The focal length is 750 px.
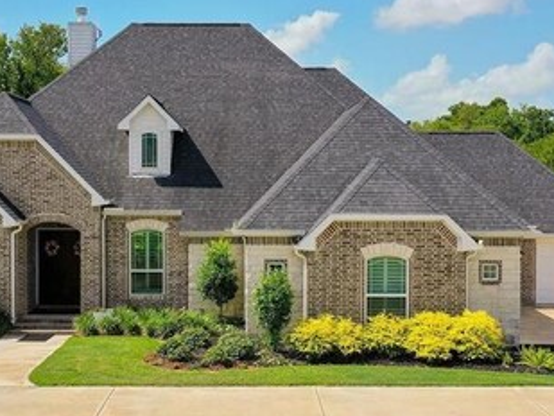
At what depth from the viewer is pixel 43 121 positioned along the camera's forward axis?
79.2 ft

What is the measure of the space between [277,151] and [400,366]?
30.6 feet

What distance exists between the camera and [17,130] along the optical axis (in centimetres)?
2182

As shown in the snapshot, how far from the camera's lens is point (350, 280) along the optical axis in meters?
18.5

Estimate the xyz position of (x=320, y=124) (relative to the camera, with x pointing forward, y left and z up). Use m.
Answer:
(24.66, -1.40, 2.74)

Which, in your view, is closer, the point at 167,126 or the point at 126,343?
the point at 126,343

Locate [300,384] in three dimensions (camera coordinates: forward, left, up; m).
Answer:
(15.44, -0.47, -3.60)

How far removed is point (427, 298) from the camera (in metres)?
18.6

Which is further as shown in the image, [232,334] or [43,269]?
[43,269]

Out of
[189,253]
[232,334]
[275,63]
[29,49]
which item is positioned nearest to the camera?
[232,334]

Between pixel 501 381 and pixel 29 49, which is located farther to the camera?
pixel 29 49

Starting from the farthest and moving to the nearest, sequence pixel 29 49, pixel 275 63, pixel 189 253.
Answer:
pixel 29 49, pixel 275 63, pixel 189 253

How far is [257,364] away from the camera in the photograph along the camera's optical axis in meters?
17.1

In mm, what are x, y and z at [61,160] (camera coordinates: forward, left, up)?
(21699, 6294, 1393)

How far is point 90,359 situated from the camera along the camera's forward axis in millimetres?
17263

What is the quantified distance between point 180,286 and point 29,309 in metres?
4.69

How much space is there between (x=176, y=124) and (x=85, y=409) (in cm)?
1193

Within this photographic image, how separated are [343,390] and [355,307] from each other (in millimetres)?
3640

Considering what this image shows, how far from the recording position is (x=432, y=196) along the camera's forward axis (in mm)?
20509

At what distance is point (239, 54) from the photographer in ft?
86.4

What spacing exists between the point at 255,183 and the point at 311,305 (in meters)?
5.98

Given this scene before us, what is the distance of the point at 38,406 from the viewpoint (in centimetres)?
1362

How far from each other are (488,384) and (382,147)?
8.04 m
